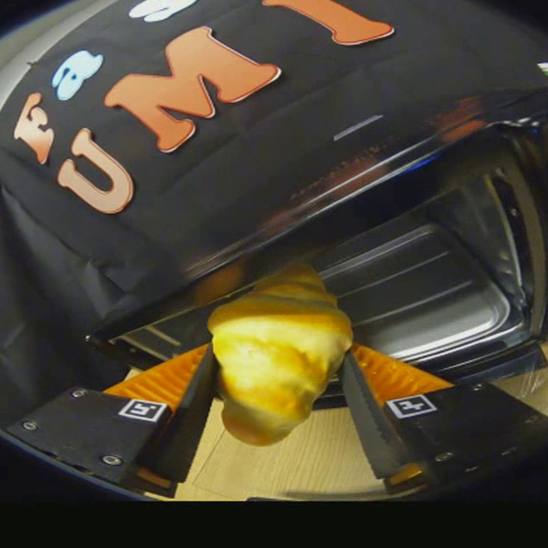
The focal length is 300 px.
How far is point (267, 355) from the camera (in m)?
0.12
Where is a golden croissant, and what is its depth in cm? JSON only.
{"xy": [277, 350], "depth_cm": 11.7}
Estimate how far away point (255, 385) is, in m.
0.12
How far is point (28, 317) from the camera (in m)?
0.67
